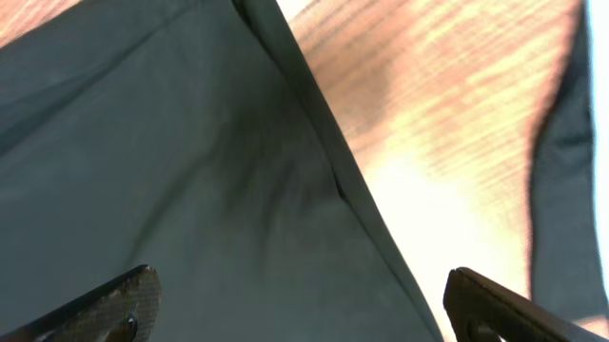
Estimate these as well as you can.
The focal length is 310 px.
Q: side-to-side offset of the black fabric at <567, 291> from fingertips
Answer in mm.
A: 222 mm to the right
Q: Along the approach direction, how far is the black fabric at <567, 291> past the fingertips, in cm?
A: approx. 12 cm
